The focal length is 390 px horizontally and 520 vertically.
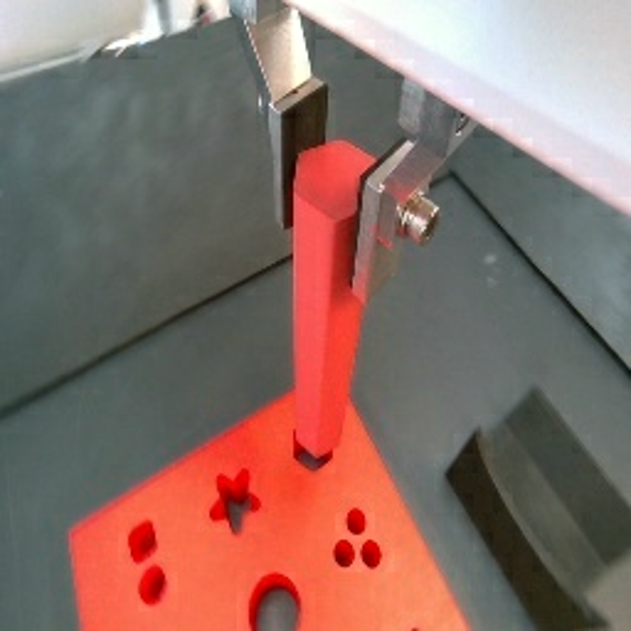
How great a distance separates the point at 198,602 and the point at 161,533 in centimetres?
4.7

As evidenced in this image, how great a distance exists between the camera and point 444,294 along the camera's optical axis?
0.46 m

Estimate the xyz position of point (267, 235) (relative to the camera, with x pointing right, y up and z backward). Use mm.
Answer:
(-48, 74, -457)

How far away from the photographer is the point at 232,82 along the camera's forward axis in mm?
423

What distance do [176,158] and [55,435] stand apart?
23.9cm

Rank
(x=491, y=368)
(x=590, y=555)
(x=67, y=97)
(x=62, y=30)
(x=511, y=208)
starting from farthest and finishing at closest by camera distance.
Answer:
(x=62, y=30) > (x=511, y=208) > (x=491, y=368) > (x=67, y=97) > (x=590, y=555)

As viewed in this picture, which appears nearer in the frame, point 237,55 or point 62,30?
point 237,55

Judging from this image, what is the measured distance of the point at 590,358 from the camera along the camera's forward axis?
0.43 meters

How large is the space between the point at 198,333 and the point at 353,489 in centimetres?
21.7

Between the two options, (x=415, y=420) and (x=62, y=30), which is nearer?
(x=415, y=420)

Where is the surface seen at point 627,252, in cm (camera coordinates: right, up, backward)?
(36.1, 5.6, -43.2)

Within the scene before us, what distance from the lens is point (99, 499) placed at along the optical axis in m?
0.34

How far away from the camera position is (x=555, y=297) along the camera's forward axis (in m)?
0.47

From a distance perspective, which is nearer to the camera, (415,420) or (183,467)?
(183,467)

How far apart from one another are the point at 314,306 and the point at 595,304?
0.43m

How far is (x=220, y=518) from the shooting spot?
31.1 centimetres

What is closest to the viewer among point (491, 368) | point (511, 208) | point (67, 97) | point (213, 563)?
point (213, 563)

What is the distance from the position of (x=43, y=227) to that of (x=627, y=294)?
0.61m

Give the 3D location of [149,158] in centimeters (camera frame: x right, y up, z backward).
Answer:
(-16.5, 12.4, -39.8)

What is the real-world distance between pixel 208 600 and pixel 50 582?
149mm

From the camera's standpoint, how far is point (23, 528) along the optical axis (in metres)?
0.33

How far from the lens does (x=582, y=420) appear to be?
393mm

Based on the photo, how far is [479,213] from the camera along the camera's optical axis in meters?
0.53
